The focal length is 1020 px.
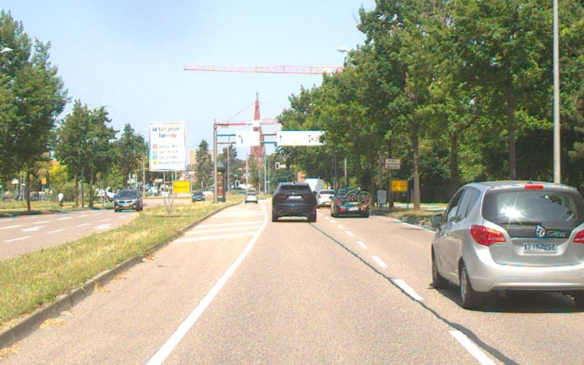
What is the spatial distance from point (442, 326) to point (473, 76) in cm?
2401

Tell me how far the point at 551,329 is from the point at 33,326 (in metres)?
5.55

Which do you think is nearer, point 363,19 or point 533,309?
point 533,309

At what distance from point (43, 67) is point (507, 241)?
65965 millimetres

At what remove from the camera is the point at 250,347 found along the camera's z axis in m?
9.69

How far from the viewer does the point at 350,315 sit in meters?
12.1

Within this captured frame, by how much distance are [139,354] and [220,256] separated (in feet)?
41.3

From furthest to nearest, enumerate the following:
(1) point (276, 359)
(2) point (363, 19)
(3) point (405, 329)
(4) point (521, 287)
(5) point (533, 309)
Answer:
(2) point (363, 19) → (5) point (533, 309) → (4) point (521, 287) → (3) point (405, 329) → (1) point (276, 359)

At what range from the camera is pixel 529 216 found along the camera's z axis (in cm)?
1199

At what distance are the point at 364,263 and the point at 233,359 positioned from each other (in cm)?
1141

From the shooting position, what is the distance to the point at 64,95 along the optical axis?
73432 millimetres

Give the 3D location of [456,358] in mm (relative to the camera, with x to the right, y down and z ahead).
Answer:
(1476, 1501, 9096)

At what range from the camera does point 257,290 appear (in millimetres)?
14876

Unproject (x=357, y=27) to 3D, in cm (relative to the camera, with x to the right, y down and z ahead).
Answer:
(341, -771, 5301)

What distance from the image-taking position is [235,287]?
605 inches

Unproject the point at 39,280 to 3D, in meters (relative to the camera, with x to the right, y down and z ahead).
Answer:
(-3.41, 1.25, 13.88)

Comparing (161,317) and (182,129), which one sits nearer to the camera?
(161,317)

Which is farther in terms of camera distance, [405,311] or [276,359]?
[405,311]

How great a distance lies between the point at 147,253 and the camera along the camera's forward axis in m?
21.5

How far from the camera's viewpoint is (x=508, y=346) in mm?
9789

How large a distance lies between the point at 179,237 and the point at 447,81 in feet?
47.4

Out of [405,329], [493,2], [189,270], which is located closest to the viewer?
[405,329]

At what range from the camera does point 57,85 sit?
7504 centimetres
